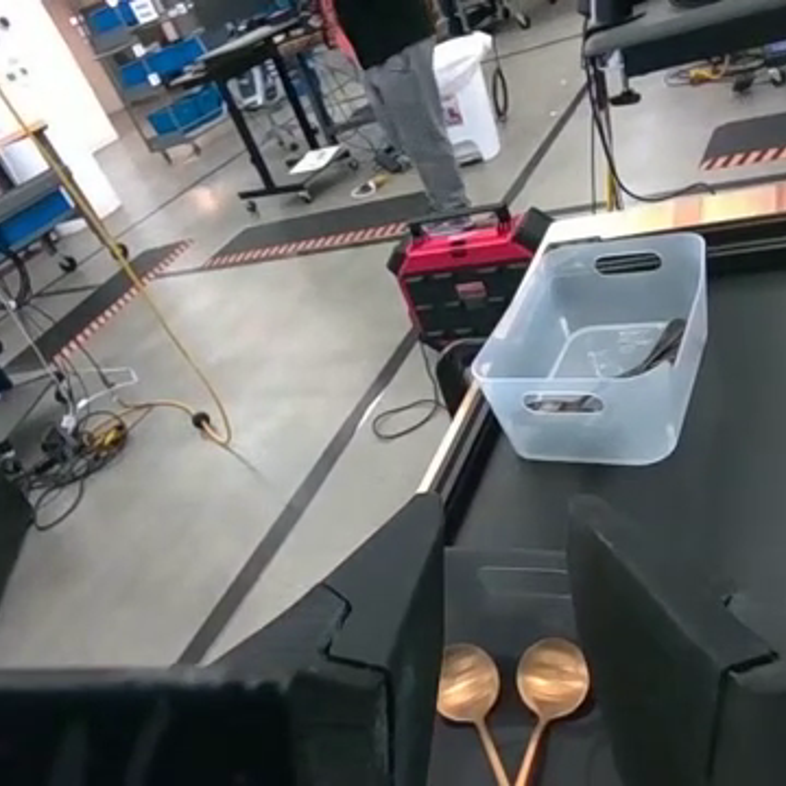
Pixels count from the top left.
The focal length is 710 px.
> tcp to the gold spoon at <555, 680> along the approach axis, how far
Close to 190 mm.
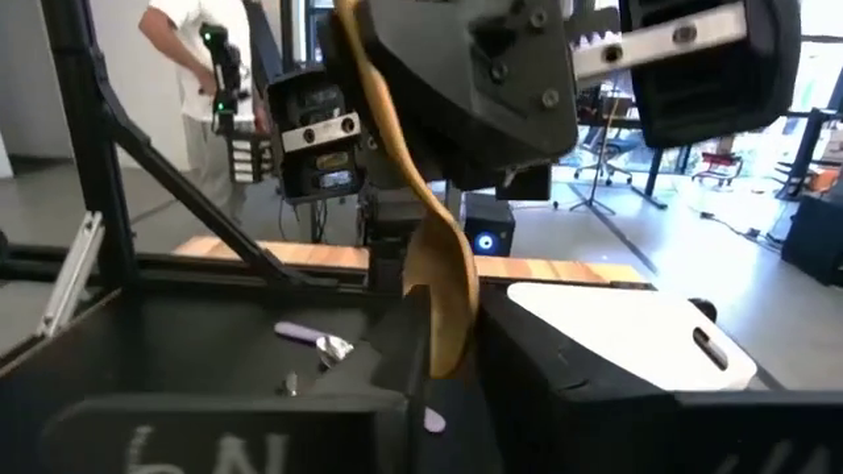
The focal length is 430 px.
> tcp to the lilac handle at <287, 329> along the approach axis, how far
Close to 329 mm.
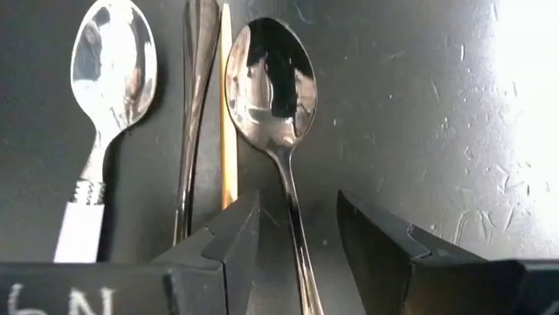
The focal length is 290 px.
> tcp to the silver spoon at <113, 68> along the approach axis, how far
Close to 19 mm.
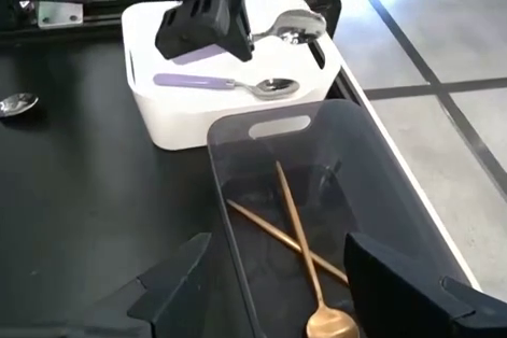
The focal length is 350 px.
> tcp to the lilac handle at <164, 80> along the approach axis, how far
Close to 329 mm.
